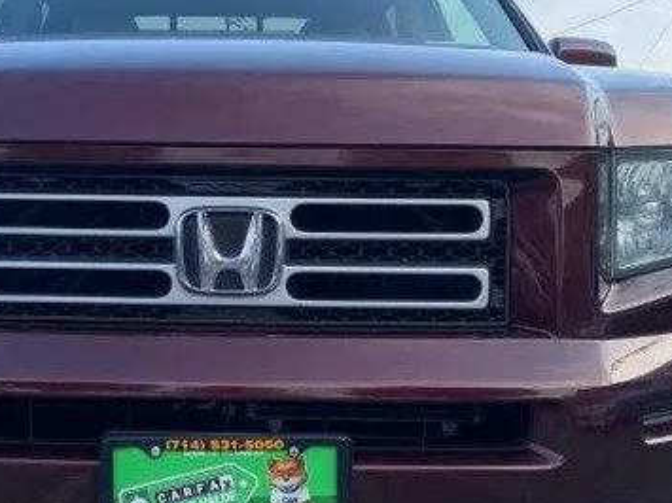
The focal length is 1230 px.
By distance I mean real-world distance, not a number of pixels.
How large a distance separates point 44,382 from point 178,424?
252 mm

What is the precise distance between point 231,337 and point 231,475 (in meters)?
0.23

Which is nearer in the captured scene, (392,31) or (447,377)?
(447,377)

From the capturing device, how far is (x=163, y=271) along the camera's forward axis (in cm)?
212

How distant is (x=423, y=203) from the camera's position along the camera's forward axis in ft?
7.14

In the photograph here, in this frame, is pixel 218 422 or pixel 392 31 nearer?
pixel 218 422

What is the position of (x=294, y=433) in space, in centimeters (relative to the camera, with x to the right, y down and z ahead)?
(-7, 31, 209)

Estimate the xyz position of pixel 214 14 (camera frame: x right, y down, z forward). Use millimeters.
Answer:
(-333, -654, 3365)

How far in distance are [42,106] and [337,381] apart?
0.69m

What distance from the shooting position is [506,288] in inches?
87.1

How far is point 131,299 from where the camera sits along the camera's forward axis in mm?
2119

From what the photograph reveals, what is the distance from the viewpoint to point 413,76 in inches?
87.1

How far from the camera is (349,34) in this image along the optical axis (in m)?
3.17

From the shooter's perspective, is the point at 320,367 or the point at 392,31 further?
the point at 392,31

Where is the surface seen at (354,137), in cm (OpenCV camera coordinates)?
(3, -20, 212)

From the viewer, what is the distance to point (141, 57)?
7.28 feet

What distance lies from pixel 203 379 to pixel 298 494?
254 mm

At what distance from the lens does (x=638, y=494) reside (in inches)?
88.1

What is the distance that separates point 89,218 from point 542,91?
84cm

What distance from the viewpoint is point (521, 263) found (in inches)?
87.1

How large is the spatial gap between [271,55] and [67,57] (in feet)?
1.24
